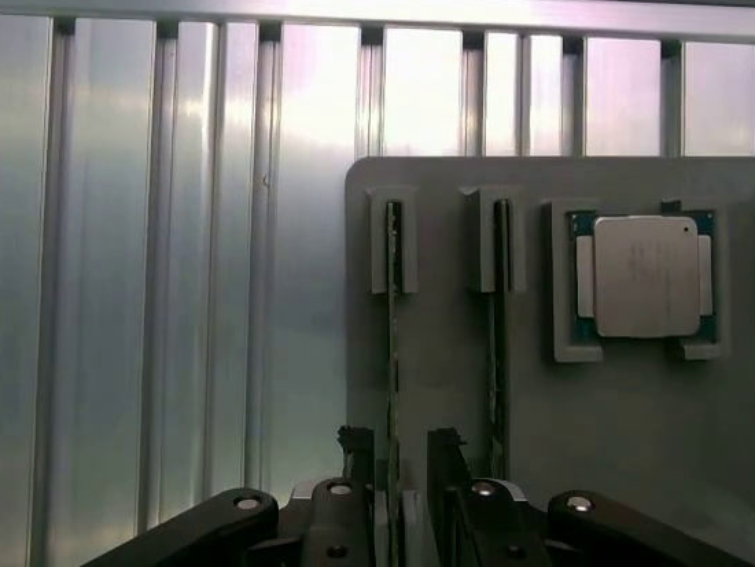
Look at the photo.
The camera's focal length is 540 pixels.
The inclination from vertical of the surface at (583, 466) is 89 deg.
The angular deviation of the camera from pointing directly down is 3 deg.
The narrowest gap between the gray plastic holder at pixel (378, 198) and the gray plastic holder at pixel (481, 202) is 1.9 cm.
